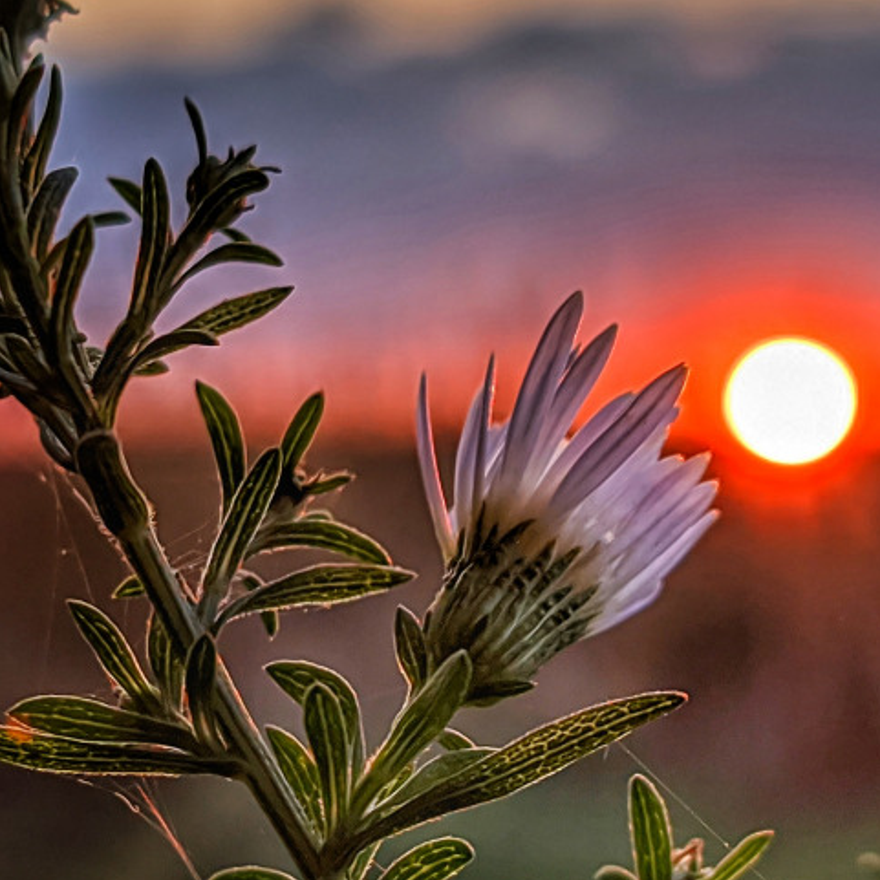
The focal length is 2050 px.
(1) Could you estimate how far the spot at pixel (8, 306) is from the camera in mm? No need to be exact. Format: JSON
Solution: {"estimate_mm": 111}
(2) Please tell me the depth of the narrow green leaf at (522, 760) as seen from the camera. [mm] No need to be exact. Format: JSON
Solution: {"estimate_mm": 111}
(3) Could you estimate how far the flower petal at (538, 396) is from the camera in mm? No need to be exact. Format: JSON
Solution: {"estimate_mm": 119}
(4) Looking at this photo, what's the depth of the white flower at (557, 509) in mm? No need to be exact. Format: JSON
Solution: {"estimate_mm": 124}
(5) Not the pixel distance, the real one: how far is the narrow green leaf at (522, 760) from the white flower at (557, 509) in mm? No need to be exact. Format: JSON
Solution: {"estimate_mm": 18}
